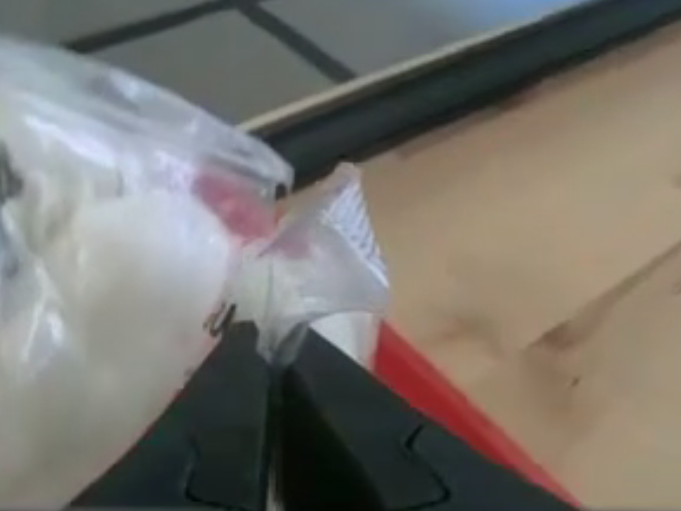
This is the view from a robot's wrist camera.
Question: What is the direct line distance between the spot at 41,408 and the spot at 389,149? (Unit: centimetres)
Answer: 21.8

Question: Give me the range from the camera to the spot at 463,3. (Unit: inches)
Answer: 92.7

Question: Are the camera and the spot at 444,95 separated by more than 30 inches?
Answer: nope

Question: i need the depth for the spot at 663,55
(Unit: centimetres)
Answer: 40.8

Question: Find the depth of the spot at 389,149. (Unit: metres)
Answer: 0.316

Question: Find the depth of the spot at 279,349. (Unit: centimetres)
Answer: 9.5

